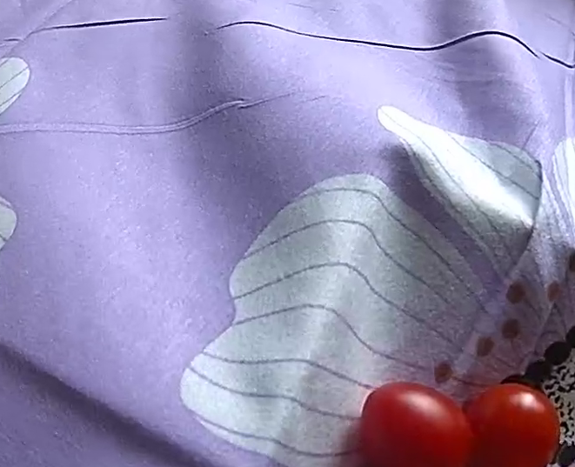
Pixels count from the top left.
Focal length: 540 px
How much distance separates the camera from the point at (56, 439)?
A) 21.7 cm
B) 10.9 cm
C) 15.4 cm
B) 10.9 cm
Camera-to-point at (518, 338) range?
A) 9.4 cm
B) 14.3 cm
B) 14.3 cm
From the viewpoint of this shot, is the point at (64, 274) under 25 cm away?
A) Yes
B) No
A) Yes
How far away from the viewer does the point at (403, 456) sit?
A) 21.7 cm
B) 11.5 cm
B) 11.5 cm
